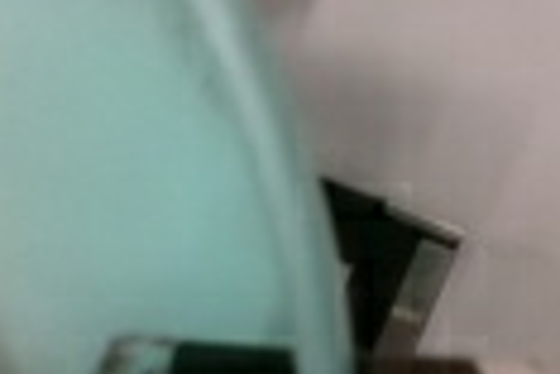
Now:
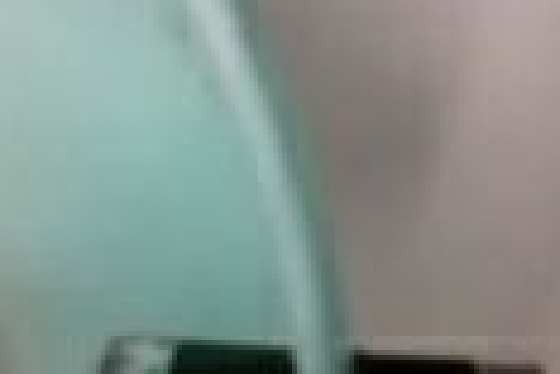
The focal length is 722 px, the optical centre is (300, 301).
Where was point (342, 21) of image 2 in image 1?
out of view
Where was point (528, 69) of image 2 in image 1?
out of view
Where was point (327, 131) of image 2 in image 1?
out of view
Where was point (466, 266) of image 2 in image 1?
out of view
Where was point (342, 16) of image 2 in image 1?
out of view
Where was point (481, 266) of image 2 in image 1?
out of view
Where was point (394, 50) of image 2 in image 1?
out of view
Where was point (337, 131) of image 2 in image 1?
out of view
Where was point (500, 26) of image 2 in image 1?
out of view
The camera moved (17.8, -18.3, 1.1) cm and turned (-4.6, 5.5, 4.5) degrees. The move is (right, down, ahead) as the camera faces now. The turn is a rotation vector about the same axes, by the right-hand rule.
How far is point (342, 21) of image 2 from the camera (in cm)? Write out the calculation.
Match in image 1: out of view, so can't triangulate
Depth ≈ 20.4 cm
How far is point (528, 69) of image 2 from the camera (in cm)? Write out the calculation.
Match in image 1: out of view, so can't triangulate
Depth ≈ 20.6 cm
